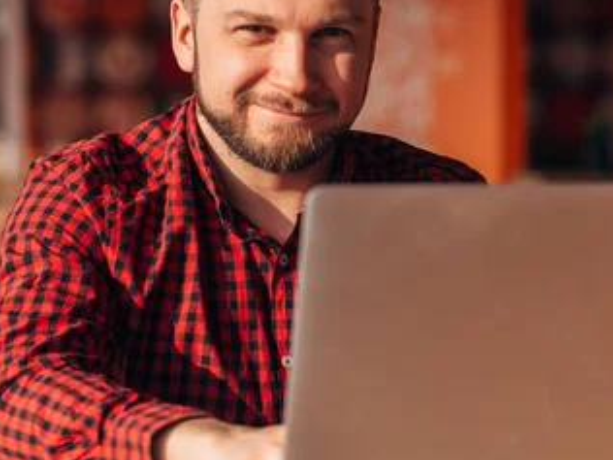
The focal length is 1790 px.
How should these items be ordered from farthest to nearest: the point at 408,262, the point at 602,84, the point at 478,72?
the point at 602,84, the point at 478,72, the point at 408,262

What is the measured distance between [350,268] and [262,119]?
2.27 ft

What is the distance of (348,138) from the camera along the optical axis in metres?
2.33

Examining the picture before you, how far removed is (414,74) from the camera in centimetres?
847

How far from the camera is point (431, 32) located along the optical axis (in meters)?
8.52

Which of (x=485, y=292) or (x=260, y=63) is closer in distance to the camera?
(x=485, y=292)

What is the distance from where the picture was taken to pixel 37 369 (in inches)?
75.7

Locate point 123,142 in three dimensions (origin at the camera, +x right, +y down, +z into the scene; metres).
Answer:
(-0.23, -0.11, 2.25)

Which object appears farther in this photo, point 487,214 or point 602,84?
point 602,84

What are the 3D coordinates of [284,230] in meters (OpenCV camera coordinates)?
(-0.03, 0.00, 2.17)

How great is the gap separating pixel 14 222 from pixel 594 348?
0.89m

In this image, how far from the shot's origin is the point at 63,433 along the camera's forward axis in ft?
6.01

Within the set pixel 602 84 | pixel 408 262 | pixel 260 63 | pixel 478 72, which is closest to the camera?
pixel 408 262

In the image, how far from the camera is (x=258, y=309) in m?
2.13

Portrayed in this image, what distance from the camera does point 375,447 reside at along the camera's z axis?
56.0 inches

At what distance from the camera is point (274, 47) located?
2000mm

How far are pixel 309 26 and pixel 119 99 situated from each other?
15.2 metres

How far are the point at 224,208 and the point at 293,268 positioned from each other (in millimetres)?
111

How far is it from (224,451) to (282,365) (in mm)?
465

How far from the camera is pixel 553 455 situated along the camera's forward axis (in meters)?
1.49

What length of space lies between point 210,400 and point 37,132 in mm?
14977

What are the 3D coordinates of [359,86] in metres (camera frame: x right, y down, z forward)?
(0.06, -0.16, 2.05)

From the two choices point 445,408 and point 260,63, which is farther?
point 260,63
